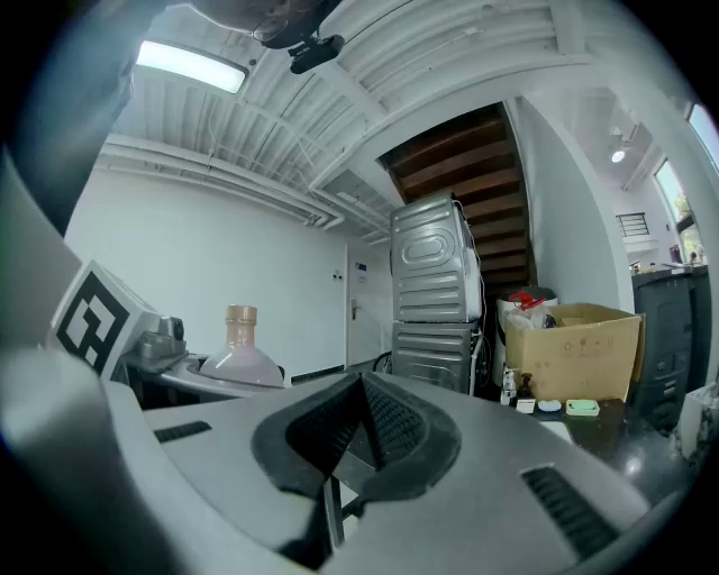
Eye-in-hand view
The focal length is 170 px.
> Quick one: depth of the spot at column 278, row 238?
The camera is 204.4 cm from the spot at column 278, row 238.
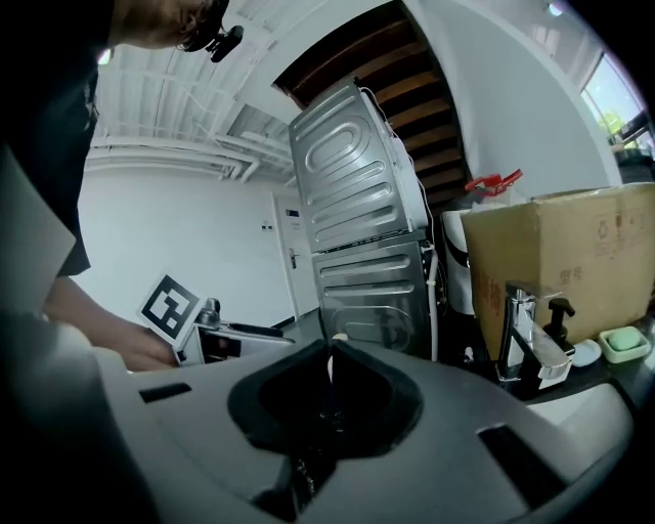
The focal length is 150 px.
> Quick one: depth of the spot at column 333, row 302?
The camera is 72.8 cm from the spot at column 333, row 302.
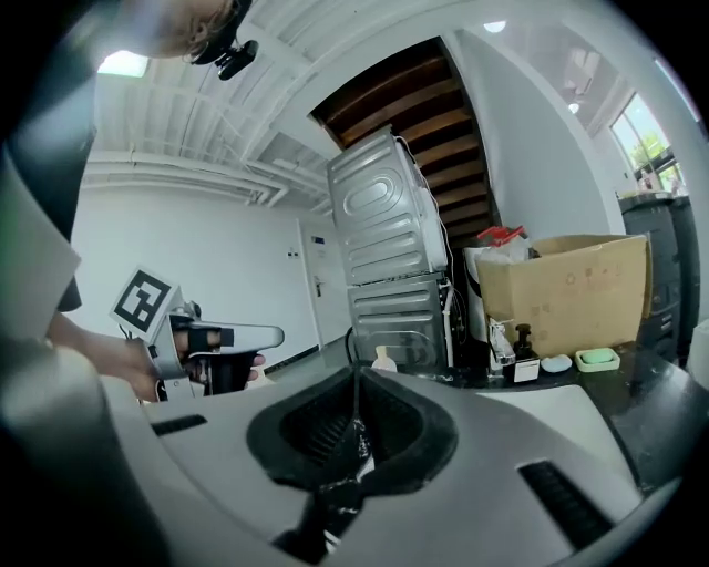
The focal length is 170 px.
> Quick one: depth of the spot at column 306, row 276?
The camera is 248.5 cm from the spot at column 306, row 276.
